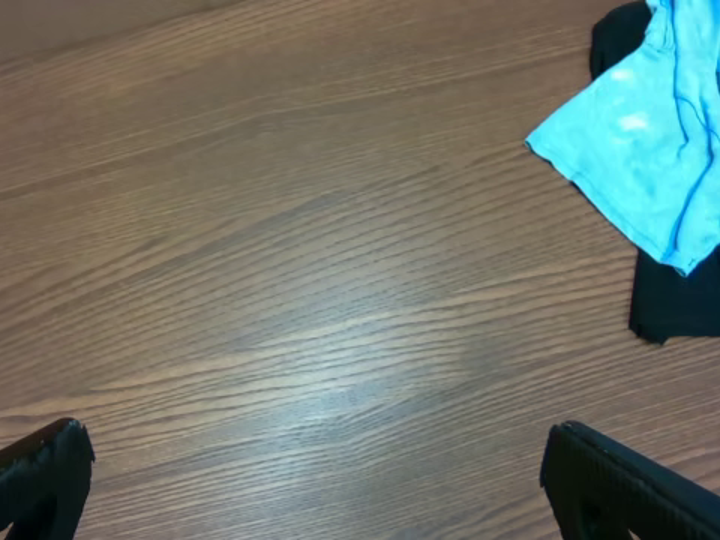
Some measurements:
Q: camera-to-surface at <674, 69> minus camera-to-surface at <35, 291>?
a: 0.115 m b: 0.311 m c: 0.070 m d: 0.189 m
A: c
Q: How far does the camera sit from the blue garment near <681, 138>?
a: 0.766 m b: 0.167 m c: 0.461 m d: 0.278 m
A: c
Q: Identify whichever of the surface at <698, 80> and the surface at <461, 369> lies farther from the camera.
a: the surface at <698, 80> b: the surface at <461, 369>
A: a
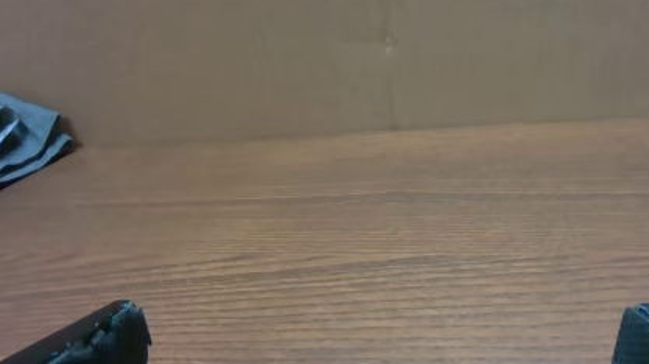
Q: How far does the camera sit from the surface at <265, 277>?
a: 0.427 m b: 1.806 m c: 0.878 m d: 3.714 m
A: a
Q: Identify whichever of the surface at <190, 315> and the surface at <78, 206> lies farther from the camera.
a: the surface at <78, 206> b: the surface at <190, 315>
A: a
